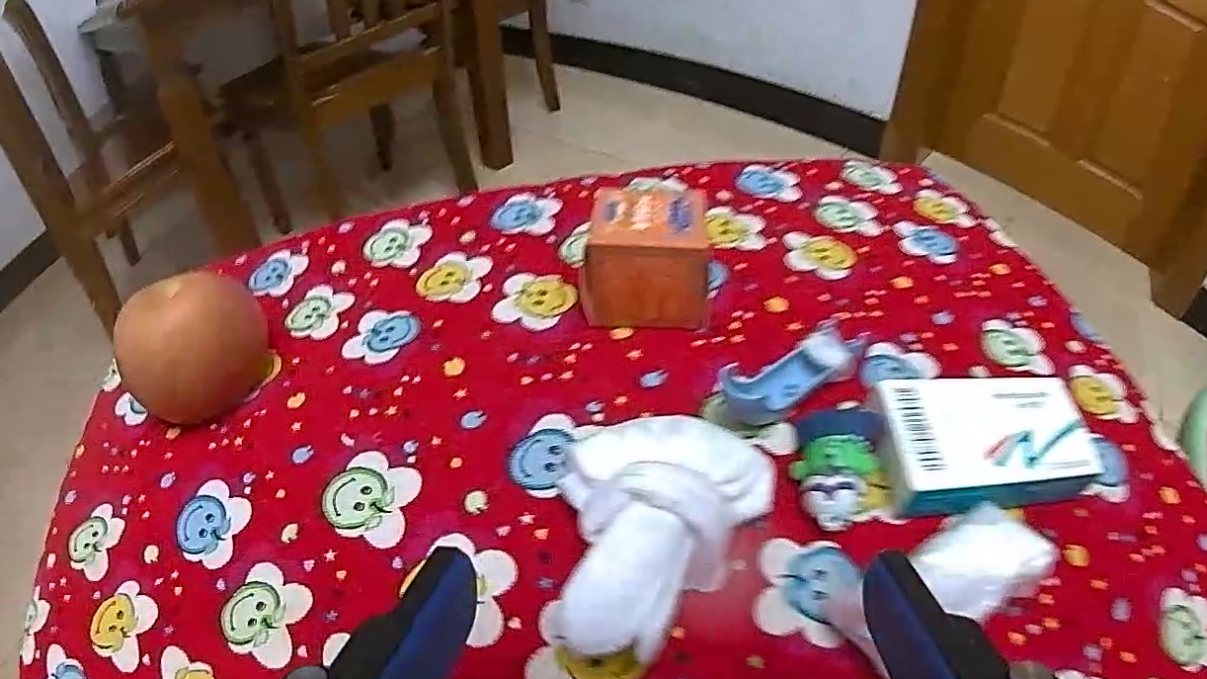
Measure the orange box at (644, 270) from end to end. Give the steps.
Real span ≈ 5.8 cm
Endpoints: (643, 326), (647, 190)
Span in pixels = sqrt((647 - 643)^2 + (326 - 190)^2) = 136 px
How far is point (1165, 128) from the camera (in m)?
1.12
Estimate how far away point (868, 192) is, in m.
0.35
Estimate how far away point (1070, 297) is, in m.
1.23
